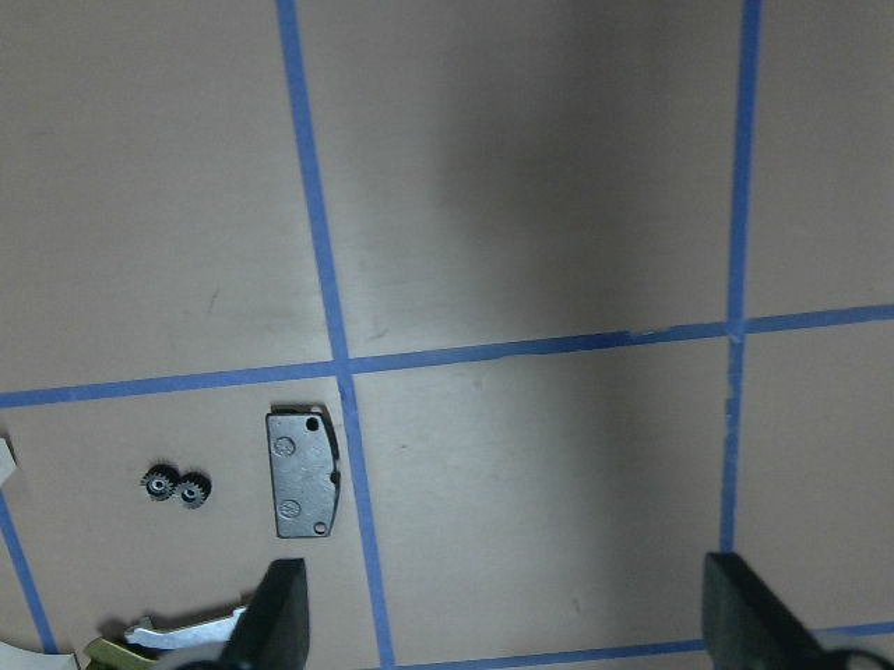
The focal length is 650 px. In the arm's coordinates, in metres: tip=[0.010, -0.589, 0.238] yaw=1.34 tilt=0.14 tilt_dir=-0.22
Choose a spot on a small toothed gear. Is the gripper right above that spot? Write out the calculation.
Small toothed gear: pixel (193, 489)
Where the gripper would land: (472, 331)
Gap right in the picture: about -0.180 m
Gap up in the picture: about -0.100 m
Picture right, in the arm's axes = (cos(yaw), sin(yaw)) = (cos(1.34), sin(1.34)) = (0.229, 0.973)
Picture up, in the arm's axes = (-sin(yaw), cos(yaw)) = (-0.973, 0.229)
Move = gap right * picture right + gap up * picture up = -0.180 * (0.229, 0.973) + (-0.100) * (-0.973, 0.229) = (0.056, -0.198) m
Target = tip + move = (0.010, -0.589) + (0.056, -0.198) = (0.066, -0.787) m
Distance to move = sqrt(0.056^2 + (-0.198)^2) = 0.206 m
Lined up (within 0.02 m)? 0.206 >= 0.02, so no
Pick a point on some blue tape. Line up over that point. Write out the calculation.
Blue tape: pixel (7, 526)
Where the gripper would land: (472, 331)
Gap right in the picture: about -0.314 m
Gap up in the picture: about -0.131 m
Picture right, in the arm's axes = (cos(yaw), sin(yaw)) = (cos(1.34), sin(1.34)) = (0.229, 0.973)
Picture up, in the arm's axes = (-sin(yaw), cos(yaw)) = (-0.973, 0.229)
Move = gap right * picture right + gap up * picture up = -0.314 * (0.229, 0.973) + (-0.131) * (-0.973, 0.229) = (0.056, -0.336) m
Target = tip + move = (0.010, -0.589) + (0.056, -0.336) = (0.066, -0.925) m
Distance to move = sqrt(0.056^2 + (-0.336)^2) = 0.341 m
Lined up before moving (within 0.02 m)? 0.341 >= 0.02, so no
